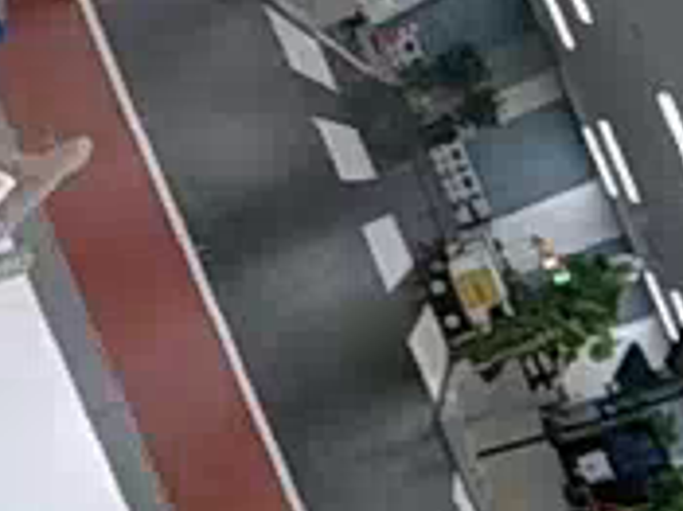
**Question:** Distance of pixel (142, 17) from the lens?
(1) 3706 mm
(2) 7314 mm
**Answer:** 1

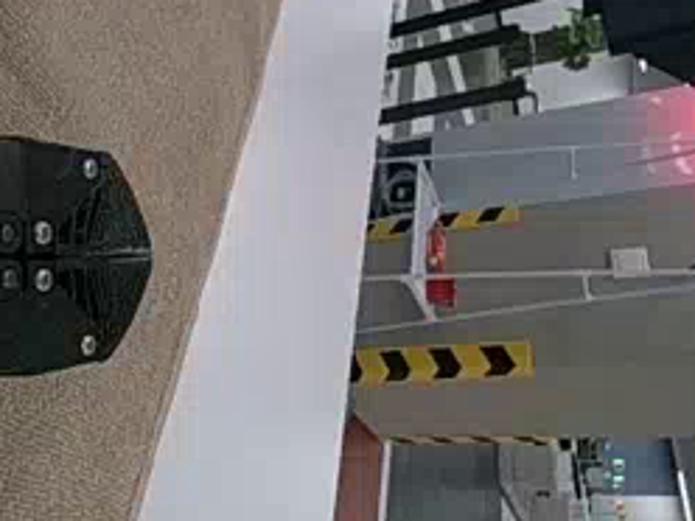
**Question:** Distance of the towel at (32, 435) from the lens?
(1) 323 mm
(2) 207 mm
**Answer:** 2

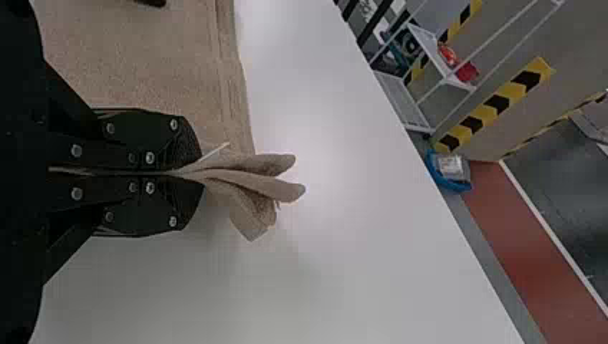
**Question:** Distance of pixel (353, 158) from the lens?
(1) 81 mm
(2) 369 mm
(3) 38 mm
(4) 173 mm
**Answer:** 2

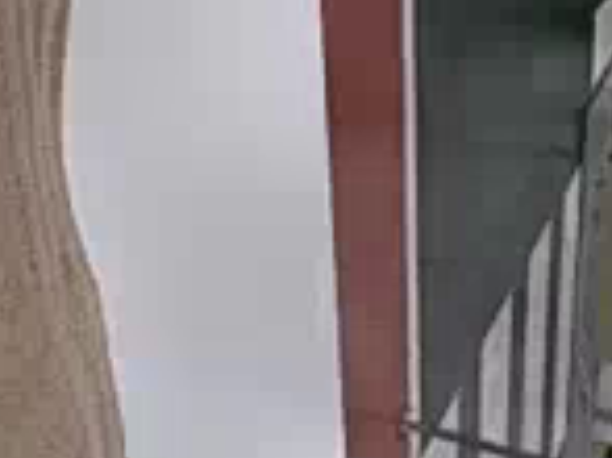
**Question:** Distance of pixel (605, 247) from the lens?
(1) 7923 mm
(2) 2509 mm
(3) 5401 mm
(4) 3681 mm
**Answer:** 1

